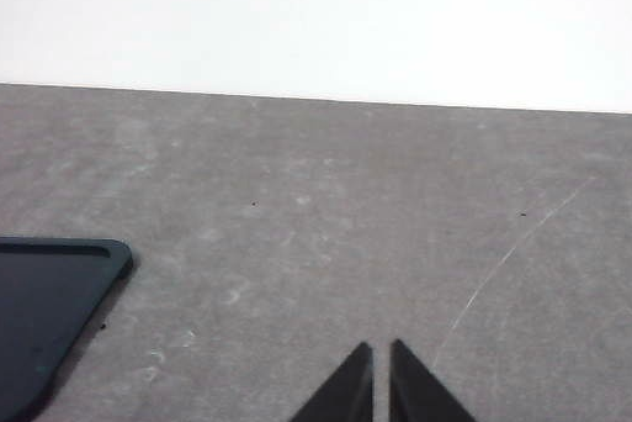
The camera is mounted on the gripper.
To reach the black tray at (x=28, y=301), the hand has to go left.
Along the gripper's pointing direction, the black tray at (x=28, y=301) lies ahead of the fingertips by 0.19 m.
